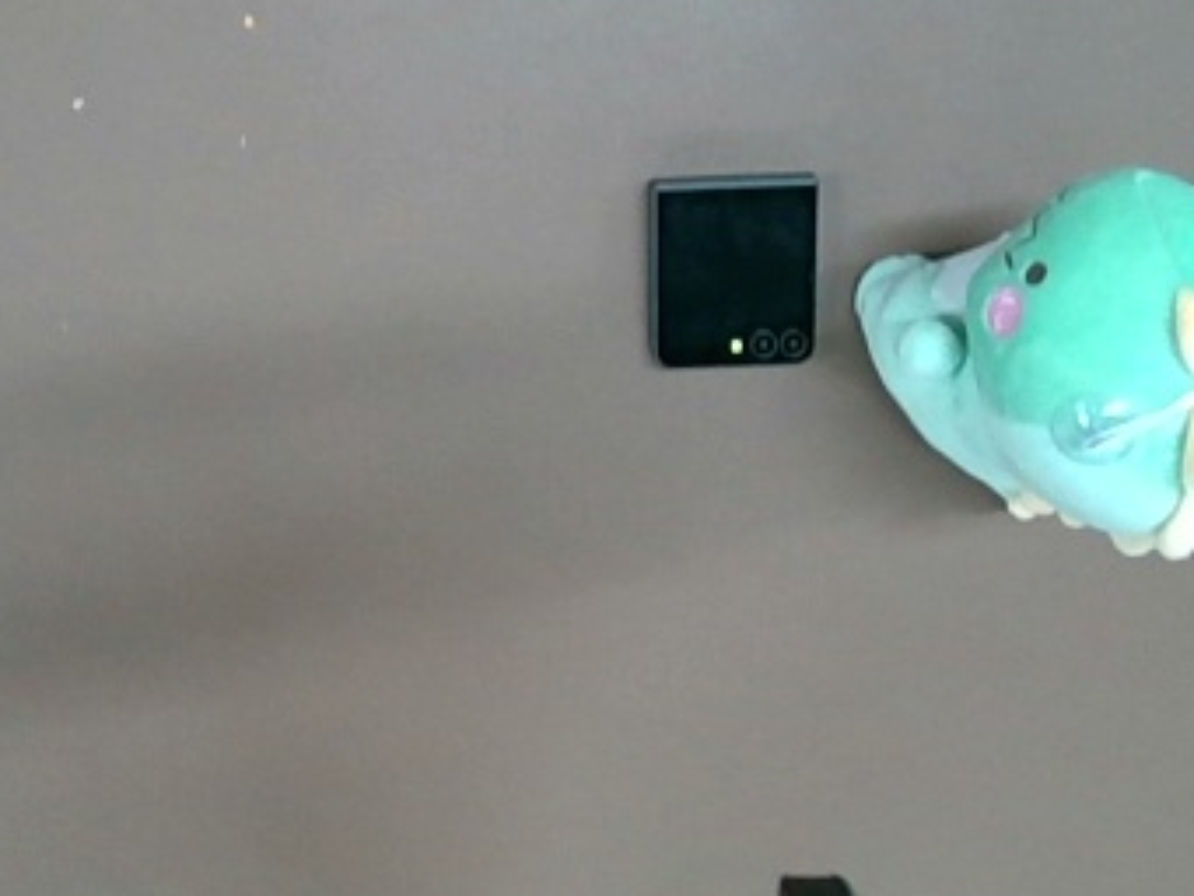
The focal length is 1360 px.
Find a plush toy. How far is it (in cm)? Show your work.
Position in the image: (1097, 358)
Edges: (1037, 218), (1169, 557)
Size in the image = √((1169 − 1037)² + (557 − 218)²) = 364 px
Physical size ≈ 12.4 cm
Distance = focal length × physical size / size in the image = 1360 × 12.4 / 364 = 46.3 cm
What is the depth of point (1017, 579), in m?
0.632
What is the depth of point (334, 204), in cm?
59.5
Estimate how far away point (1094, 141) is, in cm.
58.5
